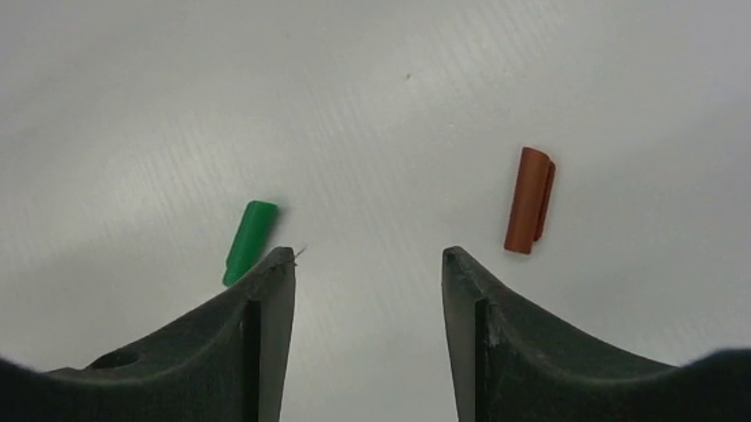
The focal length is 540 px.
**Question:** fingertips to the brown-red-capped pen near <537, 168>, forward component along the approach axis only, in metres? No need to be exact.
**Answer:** 0.06 metres

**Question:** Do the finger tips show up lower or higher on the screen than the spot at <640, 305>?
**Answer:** higher

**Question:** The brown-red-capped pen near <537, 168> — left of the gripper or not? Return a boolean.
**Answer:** false

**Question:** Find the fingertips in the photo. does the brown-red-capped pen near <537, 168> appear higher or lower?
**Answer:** higher

